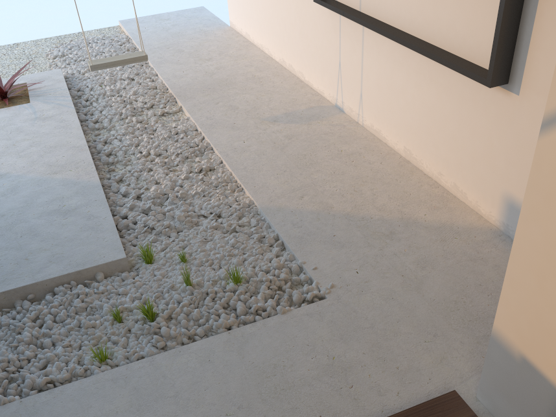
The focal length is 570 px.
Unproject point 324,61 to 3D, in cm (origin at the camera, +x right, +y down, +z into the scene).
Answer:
(36, -114, 465)

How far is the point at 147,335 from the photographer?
2.61 metres

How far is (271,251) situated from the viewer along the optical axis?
314 cm

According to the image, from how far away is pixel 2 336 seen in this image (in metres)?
2.66

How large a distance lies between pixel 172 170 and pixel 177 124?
28.6 inches

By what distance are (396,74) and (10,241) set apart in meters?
2.52

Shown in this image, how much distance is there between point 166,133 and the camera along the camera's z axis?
14.5ft

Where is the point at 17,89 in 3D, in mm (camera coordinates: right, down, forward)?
(-2364, -1074, 5340)

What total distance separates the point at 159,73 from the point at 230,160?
1991 millimetres

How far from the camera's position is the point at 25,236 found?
3232 millimetres

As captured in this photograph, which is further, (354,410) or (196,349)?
(196,349)

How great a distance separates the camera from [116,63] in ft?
15.4

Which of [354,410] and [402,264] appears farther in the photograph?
[402,264]

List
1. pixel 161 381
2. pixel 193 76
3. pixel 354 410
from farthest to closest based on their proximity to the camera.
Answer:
pixel 193 76
pixel 161 381
pixel 354 410

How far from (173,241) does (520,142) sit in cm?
189

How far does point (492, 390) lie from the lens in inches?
81.2

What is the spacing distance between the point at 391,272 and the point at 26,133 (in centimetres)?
306

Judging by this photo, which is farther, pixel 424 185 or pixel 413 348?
pixel 424 185

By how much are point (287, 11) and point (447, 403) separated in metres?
3.91

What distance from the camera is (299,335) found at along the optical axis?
2.52 m

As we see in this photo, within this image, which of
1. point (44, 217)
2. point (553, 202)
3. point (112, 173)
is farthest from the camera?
point (112, 173)

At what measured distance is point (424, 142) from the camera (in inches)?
142

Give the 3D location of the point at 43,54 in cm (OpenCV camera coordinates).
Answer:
(-257, -167, 648)
